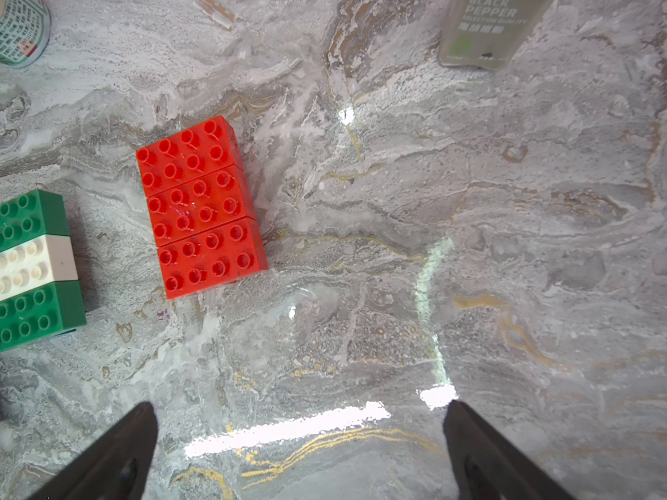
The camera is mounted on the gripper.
Question: Which one is deeper in the image, the surface at [348, 166] or the surface at [194, 221]?
A. the surface at [348, 166]
B. the surface at [194, 221]
Answer: A.

Question: What is the true 3D distance from the surface at [510, 405] to the surface at [272, 17]?
A. 0.064 m
B. 0.139 m
C. 0.300 m
Answer: C.

Question: The surface at [180, 29] or the surface at [589, 466]: which one is nearer the camera?
A. the surface at [589, 466]
B. the surface at [180, 29]
Answer: A.

Question: Would you say the surface at [456, 122] sits under 0.3 m away from the camera?
A. Yes
B. No
Answer: A.

